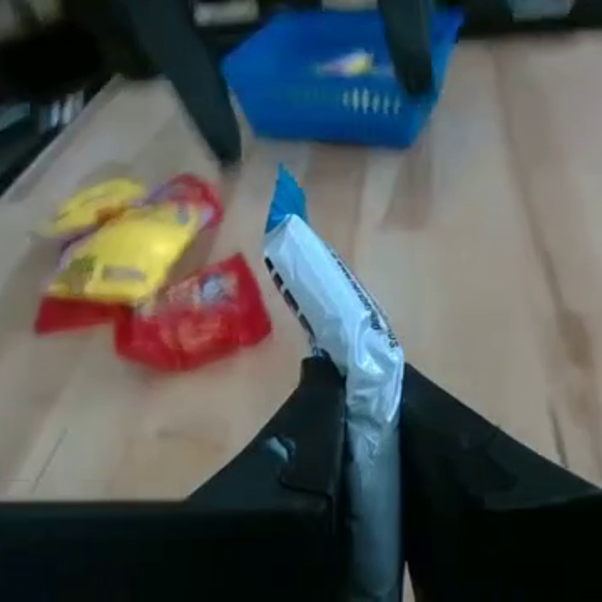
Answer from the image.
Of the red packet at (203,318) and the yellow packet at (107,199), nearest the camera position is the red packet.
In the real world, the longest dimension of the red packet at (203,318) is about 7 cm.
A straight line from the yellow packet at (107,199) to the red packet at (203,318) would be 12 cm long.
